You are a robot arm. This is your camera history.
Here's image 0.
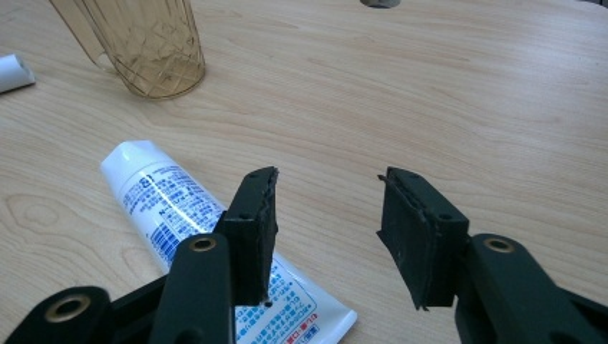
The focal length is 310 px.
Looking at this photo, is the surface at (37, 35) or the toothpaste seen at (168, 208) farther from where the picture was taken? Between the surface at (37, 35) and the toothpaste seen at (168, 208), the more distant from the lens is the surface at (37, 35).
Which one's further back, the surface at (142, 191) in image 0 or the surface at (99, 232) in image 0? Between the surface at (142, 191) in image 0 and the surface at (99, 232) in image 0, the one lying at greater depth is the surface at (99, 232) in image 0.
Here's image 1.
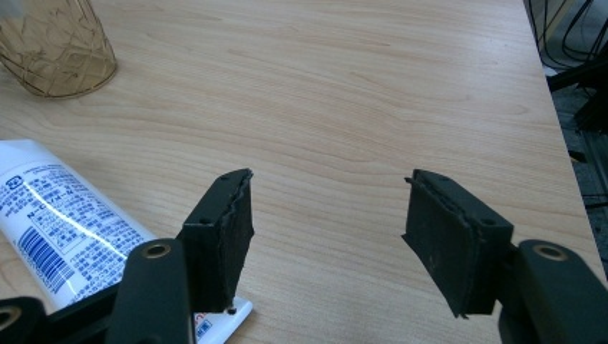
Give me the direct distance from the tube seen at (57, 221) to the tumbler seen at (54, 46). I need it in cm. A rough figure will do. The actual distance between the tube seen at (57, 221) and the tumbler seen at (54, 46) is close to 15 cm.
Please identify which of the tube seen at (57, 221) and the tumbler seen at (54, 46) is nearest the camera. Between the tube seen at (57, 221) and the tumbler seen at (54, 46), the one that comes first in depth is the tube.
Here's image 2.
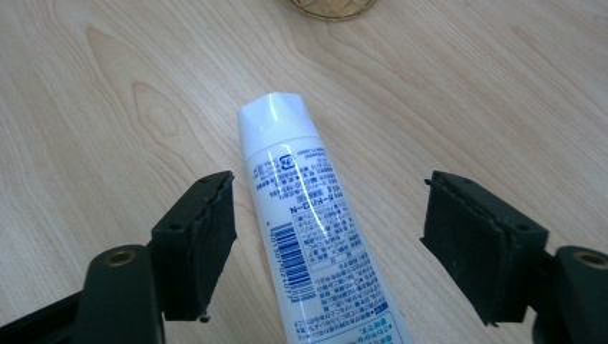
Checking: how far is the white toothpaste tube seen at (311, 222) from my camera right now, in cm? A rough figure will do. In camera coordinates, the white toothpaste tube seen at (311, 222) has a depth of 13 cm.
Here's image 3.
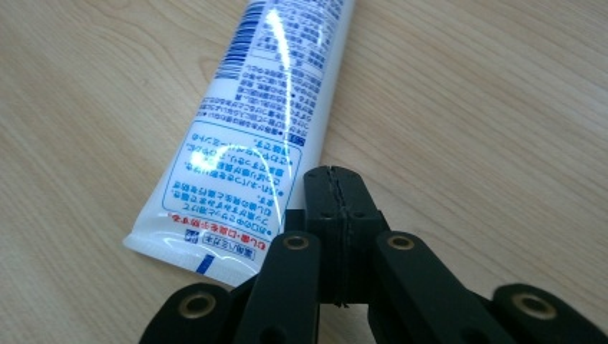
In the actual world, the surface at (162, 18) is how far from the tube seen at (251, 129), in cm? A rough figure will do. As the crow flies, the surface at (162, 18) to the tube seen at (251, 129) is 9 cm.
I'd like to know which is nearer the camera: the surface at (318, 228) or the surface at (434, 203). Of the surface at (434, 203) and the surface at (318, 228), the one nearer the lens is the surface at (318, 228).
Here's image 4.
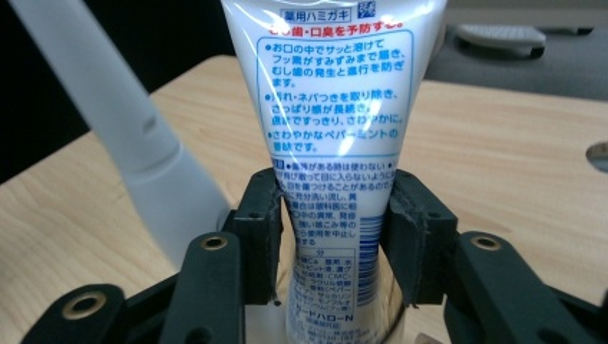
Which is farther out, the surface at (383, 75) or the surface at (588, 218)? Ranking the surface at (383, 75) and the surface at (588, 218) by depth, the farther comes out as the surface at (588, 218).
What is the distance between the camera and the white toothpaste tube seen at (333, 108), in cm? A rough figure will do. Relative to the camera, the white toothpaste tube seen at (333, 108) sits at a depth of 8 cm.
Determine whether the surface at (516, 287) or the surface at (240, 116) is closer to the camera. In this photo, of the surface at (516, 287) and the surface at (240, 116), the one closer to the camera is the surface at (516, 287).
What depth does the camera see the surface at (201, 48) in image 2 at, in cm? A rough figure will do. The depth of the surface at (201, 48) in image 2 is 20 cm.
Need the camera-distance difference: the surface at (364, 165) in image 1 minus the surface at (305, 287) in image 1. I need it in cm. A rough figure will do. The surface at (364, 165) in image 1 sits deeper in the scene than the surface at (305, 287) in image 1, by 5 cm.
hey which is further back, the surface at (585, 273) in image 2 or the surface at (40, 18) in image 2 Measured from the camera, the farther of the surface at (585, 273) in image 2 and the surface at (40, 18) in image 2 is the surface at (40, 18) in image 2.
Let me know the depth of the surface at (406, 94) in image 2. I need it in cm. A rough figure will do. The range from the camera to the surface at (406, 94) in image 2 is 19 cm.
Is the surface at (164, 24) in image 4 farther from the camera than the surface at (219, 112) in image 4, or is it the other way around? Of the pair the surface at (164, 24) in image 4 and the surface at (219, 112) in image 4, the one farther out is the surface at (164, 24) in image 4.
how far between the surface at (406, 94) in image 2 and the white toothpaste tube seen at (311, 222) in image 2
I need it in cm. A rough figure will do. Between the surface at (406, 94) in image 2 and the white toothpaste tube seen at (311, 222) in image 2, the distance is 11 cm.
